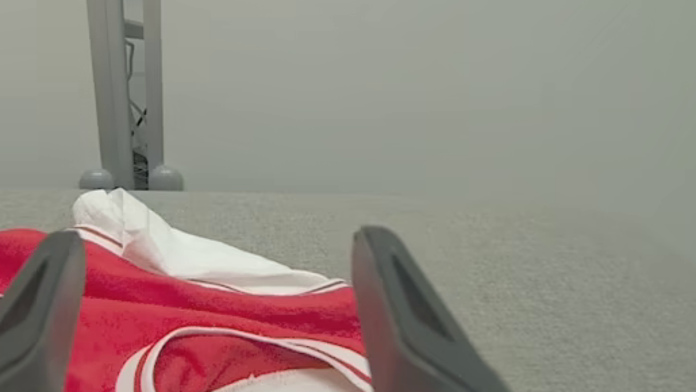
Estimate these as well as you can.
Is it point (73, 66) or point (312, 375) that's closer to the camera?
point (312, 375)
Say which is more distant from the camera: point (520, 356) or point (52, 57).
point (52, 57)
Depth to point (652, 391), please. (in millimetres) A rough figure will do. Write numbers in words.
three hundred eleven millimetres
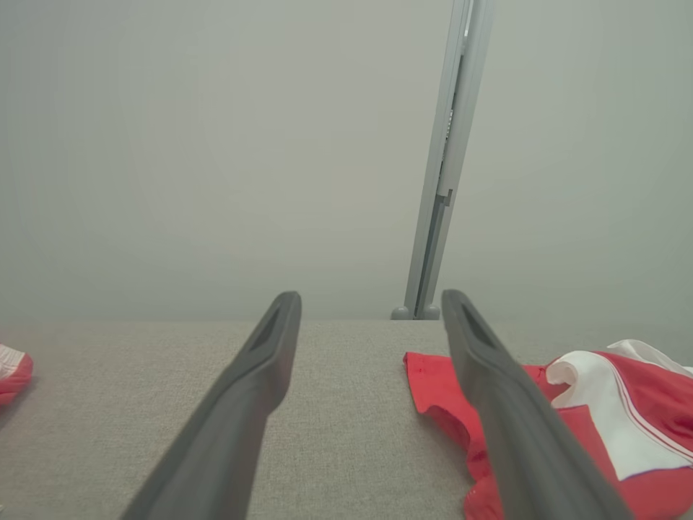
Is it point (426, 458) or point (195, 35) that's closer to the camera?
point (426, 458)
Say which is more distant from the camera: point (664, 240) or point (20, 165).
point (664, 240)
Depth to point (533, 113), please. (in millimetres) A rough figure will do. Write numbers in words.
six hundred forty-nine millimetres
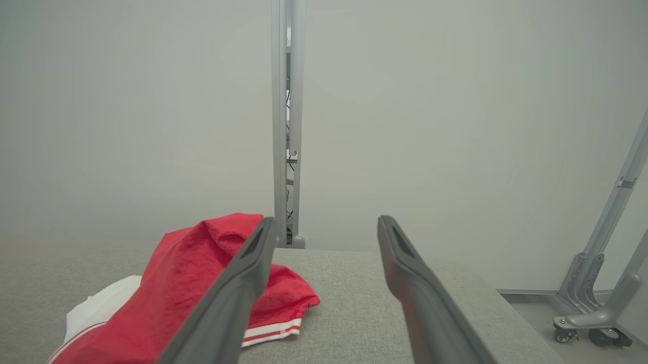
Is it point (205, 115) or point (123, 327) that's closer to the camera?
point (123, 327)
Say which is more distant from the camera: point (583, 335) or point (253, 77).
point (583, 335)
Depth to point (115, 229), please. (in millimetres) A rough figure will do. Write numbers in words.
seven hundred twenty-one millimetres
